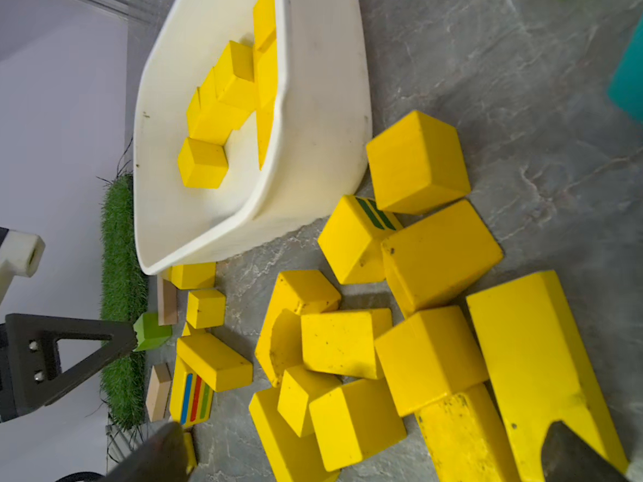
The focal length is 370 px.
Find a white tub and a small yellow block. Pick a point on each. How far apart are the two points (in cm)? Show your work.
White tub: at (192, 224), depth ≈ 34.3 cm
Small yellow block: at (417, 166), depth ≈ 14.1 cm
Difference in the image plane ≈ 17.9 cm
Depth difference = 34.3 - 14.1 = 20.2 cm
Distance = √(difference in the image plane² + depth difference²) = √(17.9² + 20.2²) = 27.0 cm
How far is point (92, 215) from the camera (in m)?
0.668
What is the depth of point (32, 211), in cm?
61.9
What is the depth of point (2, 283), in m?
0.276
